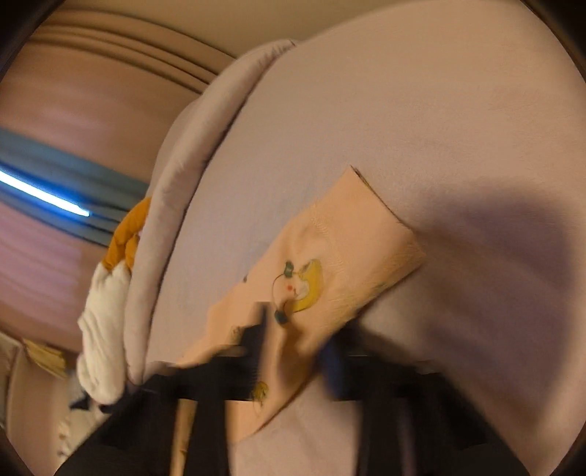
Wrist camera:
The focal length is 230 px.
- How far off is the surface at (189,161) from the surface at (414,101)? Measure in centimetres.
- 36.2 centimetres
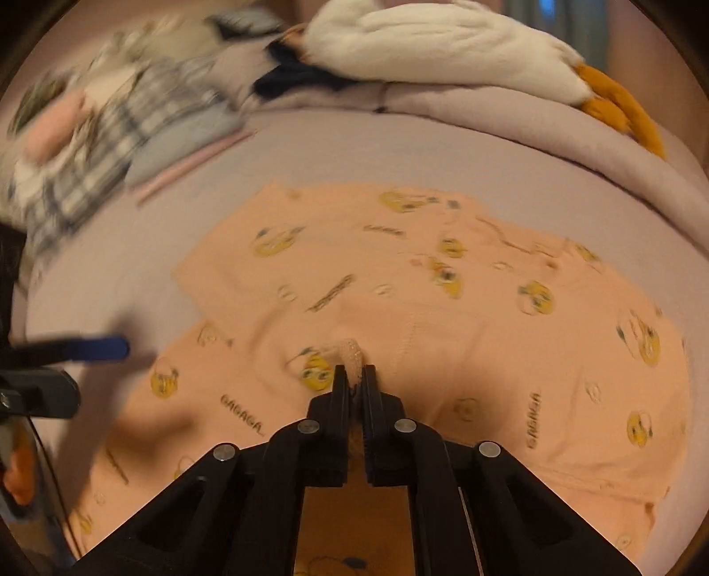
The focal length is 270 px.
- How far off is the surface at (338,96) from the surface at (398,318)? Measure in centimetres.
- 48.0 centimetres
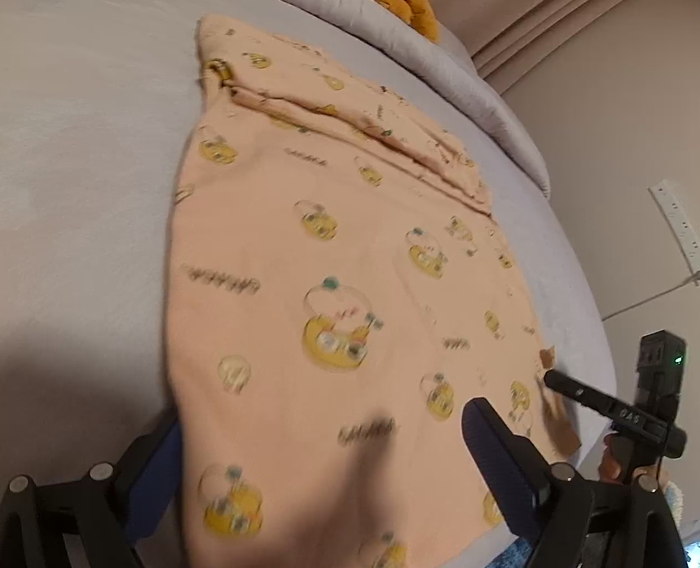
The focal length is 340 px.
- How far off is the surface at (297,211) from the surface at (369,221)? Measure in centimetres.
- 6.0 centimetres
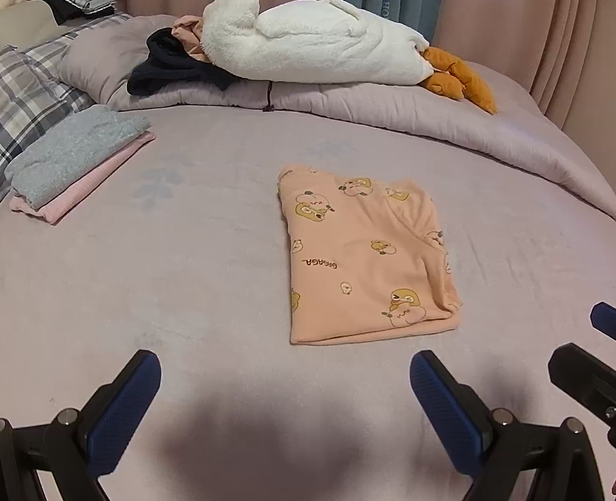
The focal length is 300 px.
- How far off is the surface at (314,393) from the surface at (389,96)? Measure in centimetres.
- 53.7 centimetres
